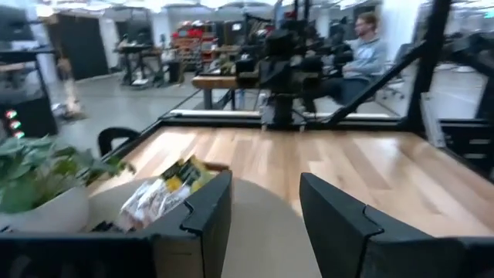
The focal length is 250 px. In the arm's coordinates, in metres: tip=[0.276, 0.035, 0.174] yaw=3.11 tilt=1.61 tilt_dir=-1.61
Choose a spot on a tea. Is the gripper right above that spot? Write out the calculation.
Tea: pixel (160, 195)
Spot straight below the gripper: below the image
Error right in the image ≈ -0.112 m
Error up in the image ≈ 0.153 m
Image right, in the arm's axes = (cos(yaw), sin(yaw)) = (cos(3.11), sin(3.11)) = (-1.000, 0.032)
Image up, in the arm's axes = (-sin(yaw), cos(yaw)) = (-0.032, -1.000)
Move = error right · image right + error up · image up = -0.112 · (-1.000, 0.032) + 0.153 · (-0.032, -1.000) = (0.107, -0.157) m
New position = tip + move = (0.276, 0.035) + (0.107, -0.157) = (0.383, -0.122) m
Distance to move = √(0.107² + (-0.157)²) = 0.190 m
Lined up (within 0.02 m)? 0.190 ≥ 0.02, so no
